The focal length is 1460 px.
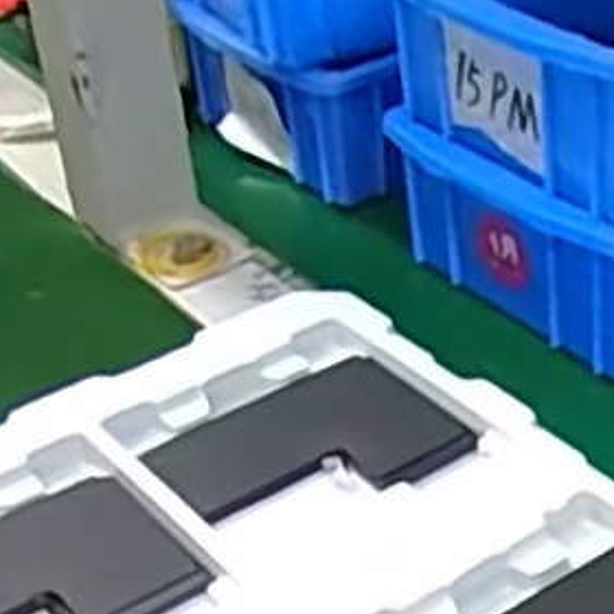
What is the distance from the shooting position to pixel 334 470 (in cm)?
46.2

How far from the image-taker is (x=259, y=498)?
1.495 ft

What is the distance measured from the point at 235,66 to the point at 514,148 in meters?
0.202

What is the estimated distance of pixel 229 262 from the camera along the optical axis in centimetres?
59.1

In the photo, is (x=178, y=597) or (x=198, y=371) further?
(x=198, y=371)

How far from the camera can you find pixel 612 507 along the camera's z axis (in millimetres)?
425

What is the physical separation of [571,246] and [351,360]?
8.7 centimetres

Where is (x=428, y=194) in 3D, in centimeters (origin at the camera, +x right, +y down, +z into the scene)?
(4.7, -4.3, 56.2)

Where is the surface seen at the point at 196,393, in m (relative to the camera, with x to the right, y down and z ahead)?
(-0.037, 0.029, 0.495)

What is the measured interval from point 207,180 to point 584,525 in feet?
1.013

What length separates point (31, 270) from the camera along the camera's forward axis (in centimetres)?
59.9

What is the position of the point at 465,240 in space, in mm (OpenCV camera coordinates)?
(60, -25, 549)

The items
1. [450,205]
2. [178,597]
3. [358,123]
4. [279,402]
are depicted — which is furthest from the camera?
[358,123]

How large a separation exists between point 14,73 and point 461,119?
0.323 metres

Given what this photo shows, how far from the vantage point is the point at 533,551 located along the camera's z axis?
16.30 inches

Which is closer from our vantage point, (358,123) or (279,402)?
(279,402)

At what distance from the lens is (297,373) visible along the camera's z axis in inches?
20.00

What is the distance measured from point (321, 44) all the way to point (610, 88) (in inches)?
6.94

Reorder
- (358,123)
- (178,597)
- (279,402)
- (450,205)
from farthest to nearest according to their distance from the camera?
(358,123), (450,205), (279,402), (178,597)

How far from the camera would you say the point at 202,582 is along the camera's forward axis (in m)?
0.423

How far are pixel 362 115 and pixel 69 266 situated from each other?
5.30 inches

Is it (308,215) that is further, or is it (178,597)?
(308,215)

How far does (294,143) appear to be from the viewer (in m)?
0.642
